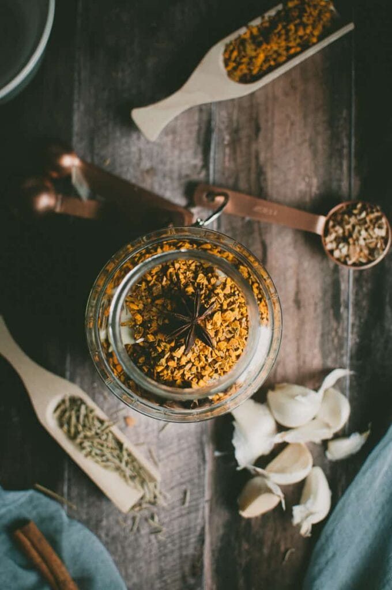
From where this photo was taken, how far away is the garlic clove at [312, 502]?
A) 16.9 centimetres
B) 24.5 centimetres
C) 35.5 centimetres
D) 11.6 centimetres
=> C)
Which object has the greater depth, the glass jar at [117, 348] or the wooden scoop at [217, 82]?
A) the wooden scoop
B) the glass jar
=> A)
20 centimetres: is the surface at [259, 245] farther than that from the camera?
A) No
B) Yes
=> B)
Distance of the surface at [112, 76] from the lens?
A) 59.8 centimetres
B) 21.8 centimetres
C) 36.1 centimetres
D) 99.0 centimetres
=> C)
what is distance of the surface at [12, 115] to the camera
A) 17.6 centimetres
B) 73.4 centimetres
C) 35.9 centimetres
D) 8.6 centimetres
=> C)
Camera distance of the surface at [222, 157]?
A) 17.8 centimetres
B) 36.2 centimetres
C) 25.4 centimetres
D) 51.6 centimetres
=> B)
